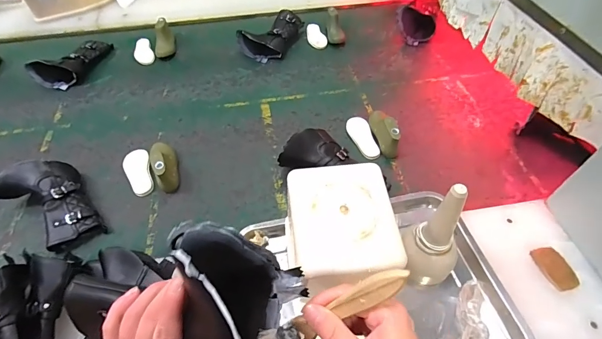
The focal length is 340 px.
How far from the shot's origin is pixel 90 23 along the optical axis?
1118 mm

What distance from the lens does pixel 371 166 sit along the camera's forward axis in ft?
1.515

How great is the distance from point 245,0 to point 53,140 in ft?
2.522

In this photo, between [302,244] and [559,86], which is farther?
[559,86]

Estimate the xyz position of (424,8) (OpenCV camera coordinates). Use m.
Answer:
(0.400, -0.522, 1.092)

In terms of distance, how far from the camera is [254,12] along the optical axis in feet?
3.818

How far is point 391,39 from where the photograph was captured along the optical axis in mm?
1054

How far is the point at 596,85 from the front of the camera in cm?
52.0

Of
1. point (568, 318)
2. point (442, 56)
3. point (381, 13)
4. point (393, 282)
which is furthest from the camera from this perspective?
point (381, 13)

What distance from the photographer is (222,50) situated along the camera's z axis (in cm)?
102.9

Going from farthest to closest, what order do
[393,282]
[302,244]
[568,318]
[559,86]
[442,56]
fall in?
1. [442,56]
2. [559,86]
3. [568,318]
4. [302,244]
5. [393,282]

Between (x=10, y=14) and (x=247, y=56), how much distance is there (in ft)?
2.719

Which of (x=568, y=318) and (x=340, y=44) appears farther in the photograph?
(x=340, y=44)

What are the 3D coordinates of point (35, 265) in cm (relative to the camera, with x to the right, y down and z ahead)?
(-37.6, 13.6, 47.1)

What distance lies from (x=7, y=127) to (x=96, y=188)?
35.4 centimetres

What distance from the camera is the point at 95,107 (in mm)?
884

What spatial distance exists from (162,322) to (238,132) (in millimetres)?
609

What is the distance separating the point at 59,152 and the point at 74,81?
0.260 m

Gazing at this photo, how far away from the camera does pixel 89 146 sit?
2.613ft

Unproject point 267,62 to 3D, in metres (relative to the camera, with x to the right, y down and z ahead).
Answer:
(-0.099, -0.317, 0.989)

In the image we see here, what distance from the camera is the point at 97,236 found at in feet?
2.115

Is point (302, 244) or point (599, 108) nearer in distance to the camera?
point (302, 244)

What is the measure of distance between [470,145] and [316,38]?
561 mm
